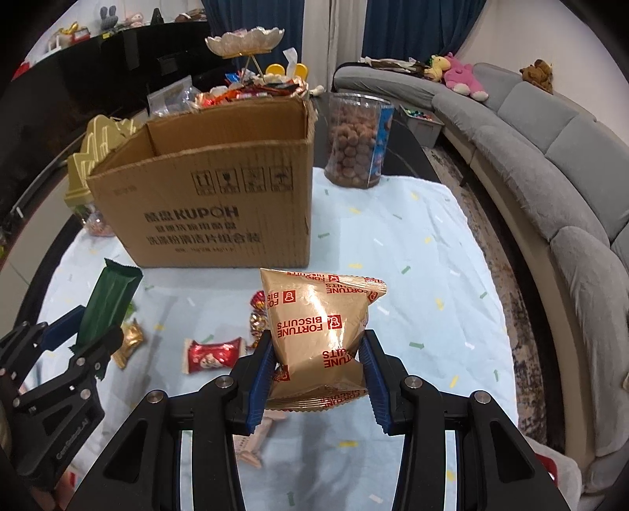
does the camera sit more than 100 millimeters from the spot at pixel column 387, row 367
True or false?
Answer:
false
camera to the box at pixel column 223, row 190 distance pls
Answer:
about 179 millimeters
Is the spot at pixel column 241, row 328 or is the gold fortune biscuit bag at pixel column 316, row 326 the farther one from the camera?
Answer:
the spot at pixel column 241, row 328
